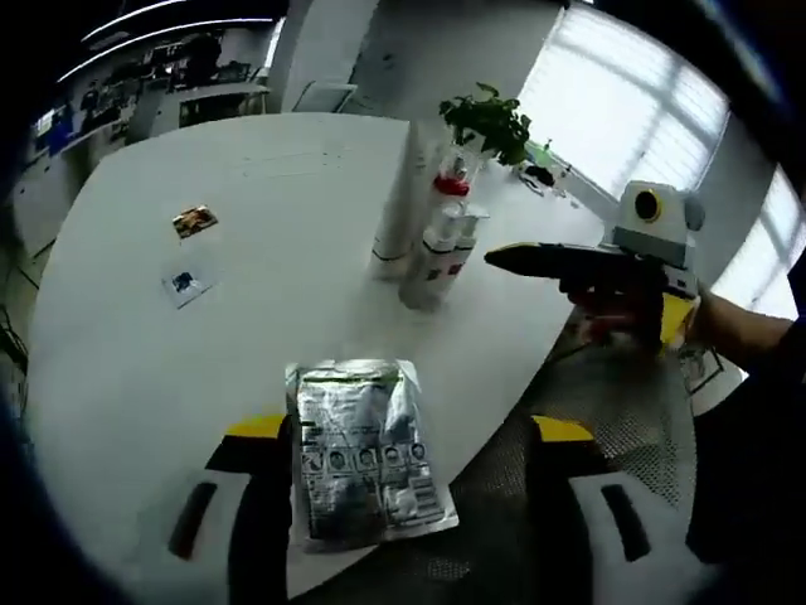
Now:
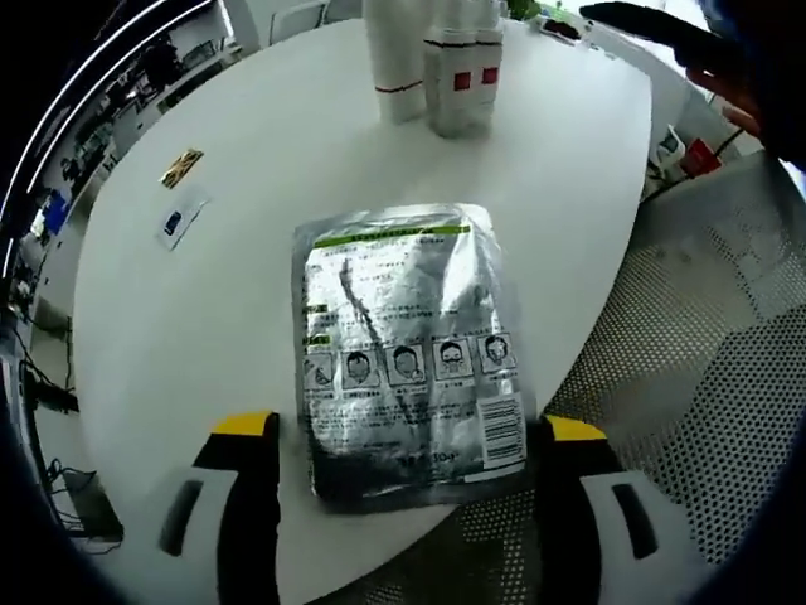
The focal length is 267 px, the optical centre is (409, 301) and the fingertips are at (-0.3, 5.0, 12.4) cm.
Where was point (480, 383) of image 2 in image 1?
[410, 469]
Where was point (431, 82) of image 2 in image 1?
[413, 269]
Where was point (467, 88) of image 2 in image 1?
[436, 278]
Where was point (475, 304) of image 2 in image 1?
[405, 426]
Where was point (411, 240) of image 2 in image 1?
[366, 385]
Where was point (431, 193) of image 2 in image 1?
[387, 343]
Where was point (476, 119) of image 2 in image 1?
[435, 294]
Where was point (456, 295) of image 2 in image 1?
[394, 420]
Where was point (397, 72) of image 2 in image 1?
[392, 246]
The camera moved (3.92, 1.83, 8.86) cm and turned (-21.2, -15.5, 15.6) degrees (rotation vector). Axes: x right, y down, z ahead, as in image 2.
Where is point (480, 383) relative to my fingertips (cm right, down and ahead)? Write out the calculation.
Same point in image 1: (410, 469)
Lens distortion: too large to triangulate
Depth by eye ~ 11.8 cm
Right of the camera ~ 3.4 cm
Down from the camera ~ 3.8 cm
Offset = (right, down, depth) - fingertips = (3.4, 3.8, 11.8) - (-0.3, 5.0, 12.4) = (3.7, -1.2, -0.6) cm
Between the fingers? maybe
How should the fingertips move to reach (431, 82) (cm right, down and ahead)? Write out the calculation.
Same point in image 1: (413, 269)
Lens distortion: too large to triangulate
Depth by eye ~ 14.1 cm
Right of the camera ~ 1.6 cm
Down from the camera ~ -15.5 cm
Offset = (right, down, depth) - fingertips = (1.6, -15.5, 14.1) - (-0.3, 5.0, 12.4) = (1.9, -20.5, 1.7) cm
Between the fingers? no
